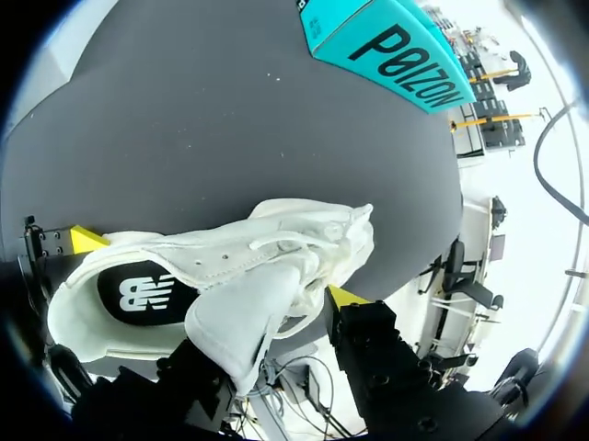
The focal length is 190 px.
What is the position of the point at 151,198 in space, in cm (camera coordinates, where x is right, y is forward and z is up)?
(-13.5, 14.5, 1.7)

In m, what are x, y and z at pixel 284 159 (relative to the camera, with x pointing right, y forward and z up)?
(-0.012, 0.206, 0.062)

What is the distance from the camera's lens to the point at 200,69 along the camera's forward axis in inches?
6.03

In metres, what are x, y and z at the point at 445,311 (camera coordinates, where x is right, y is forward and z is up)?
(2.676, 2.398, -1.710)

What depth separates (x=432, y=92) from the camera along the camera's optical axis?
0.277 meters

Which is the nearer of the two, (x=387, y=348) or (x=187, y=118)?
(x=387, y=348)

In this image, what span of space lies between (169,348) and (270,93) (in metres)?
0.264

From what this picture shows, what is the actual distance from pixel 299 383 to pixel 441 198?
982 mm

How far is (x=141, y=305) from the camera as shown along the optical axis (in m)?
0.108

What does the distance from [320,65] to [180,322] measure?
357 mm

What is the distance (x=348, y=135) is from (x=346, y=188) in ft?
0.252

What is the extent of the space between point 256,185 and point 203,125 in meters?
0.084

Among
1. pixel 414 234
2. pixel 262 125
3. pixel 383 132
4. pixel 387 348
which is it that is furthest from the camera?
pixel 414 234

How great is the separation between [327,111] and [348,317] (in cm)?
24.1

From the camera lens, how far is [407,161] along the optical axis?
32.1cm

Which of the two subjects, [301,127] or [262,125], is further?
[301,127]

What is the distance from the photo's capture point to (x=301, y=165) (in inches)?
8.50

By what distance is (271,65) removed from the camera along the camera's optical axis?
0.192m

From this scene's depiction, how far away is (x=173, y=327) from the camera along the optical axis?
118 mm

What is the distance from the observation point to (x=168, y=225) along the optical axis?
0.155m

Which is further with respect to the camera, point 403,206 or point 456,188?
point 456,188

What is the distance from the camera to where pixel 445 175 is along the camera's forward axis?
0.435 meters

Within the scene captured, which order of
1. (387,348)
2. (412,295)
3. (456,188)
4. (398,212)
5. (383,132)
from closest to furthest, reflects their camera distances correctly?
(387,348), (383,132), (398,212), (456,188), (412,295)
